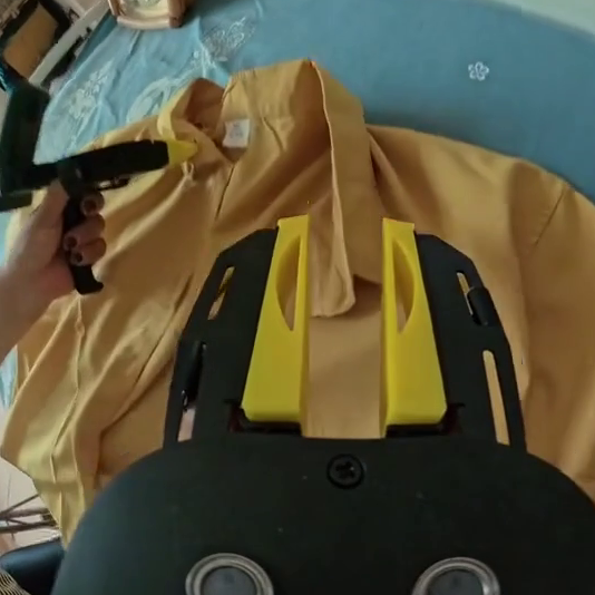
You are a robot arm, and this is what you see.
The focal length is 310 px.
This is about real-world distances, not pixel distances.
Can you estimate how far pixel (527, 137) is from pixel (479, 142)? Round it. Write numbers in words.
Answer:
five centimetres
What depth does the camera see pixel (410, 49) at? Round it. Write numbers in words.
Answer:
twenty-six centimetres
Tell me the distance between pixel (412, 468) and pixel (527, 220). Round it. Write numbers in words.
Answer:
twenty-three centimetres
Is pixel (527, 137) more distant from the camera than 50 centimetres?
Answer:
nope
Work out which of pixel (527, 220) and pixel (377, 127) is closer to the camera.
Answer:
pixel (527, 220)
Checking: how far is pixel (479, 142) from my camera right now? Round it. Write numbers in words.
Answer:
twenty-two centimetres
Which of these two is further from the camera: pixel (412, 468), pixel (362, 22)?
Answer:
pixel (362, 22)
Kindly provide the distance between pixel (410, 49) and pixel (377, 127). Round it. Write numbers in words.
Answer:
thirteen centimetres
